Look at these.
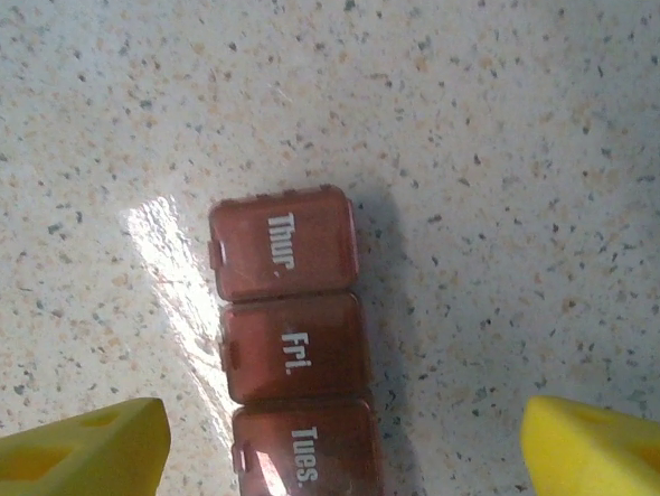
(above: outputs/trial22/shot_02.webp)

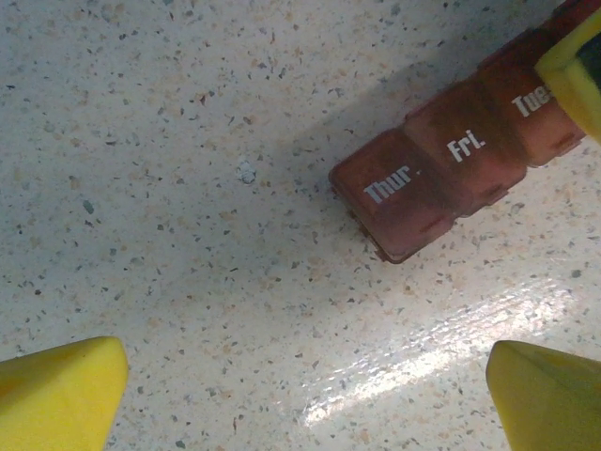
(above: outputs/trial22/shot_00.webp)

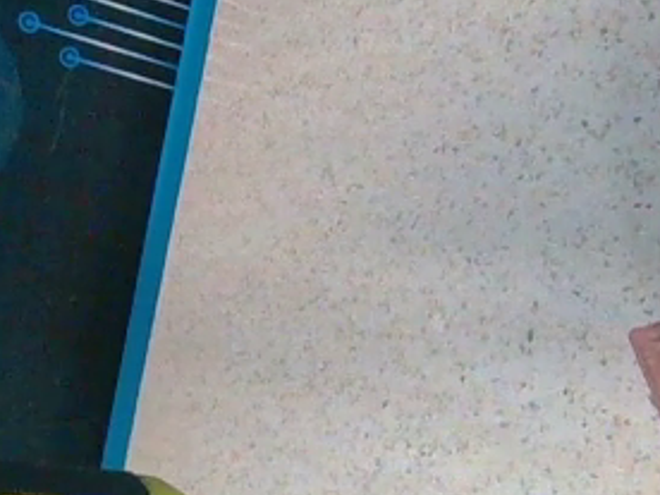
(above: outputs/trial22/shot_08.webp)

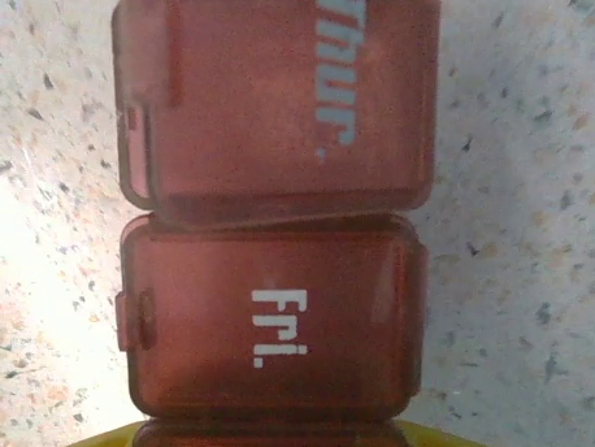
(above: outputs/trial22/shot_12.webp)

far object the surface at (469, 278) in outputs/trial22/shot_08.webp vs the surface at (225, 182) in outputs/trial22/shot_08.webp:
the surface at (225, 182) in outputs/trial22/shot_08.webp
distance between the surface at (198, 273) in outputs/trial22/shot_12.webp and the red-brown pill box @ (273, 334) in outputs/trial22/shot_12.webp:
1.3 centimeters
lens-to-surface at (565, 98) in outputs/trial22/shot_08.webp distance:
39.9 centimeters
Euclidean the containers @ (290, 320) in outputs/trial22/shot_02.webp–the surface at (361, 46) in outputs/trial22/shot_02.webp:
8.8 centimeters
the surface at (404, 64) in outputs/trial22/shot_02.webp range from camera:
13.7 centimeters
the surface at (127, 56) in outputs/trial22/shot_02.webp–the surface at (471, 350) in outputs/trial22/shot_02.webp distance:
14.9 centimeters
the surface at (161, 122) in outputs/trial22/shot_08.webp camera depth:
80.4 centimeters
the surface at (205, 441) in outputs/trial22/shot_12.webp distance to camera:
6.6 centimeters
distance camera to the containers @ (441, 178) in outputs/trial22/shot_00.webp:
11.9 centimeters
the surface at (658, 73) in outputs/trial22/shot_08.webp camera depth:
36.3 centimeters
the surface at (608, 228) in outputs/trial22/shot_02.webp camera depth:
12.8 centimeters
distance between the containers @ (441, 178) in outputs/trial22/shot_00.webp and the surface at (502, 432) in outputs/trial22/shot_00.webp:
11.4 centimeters
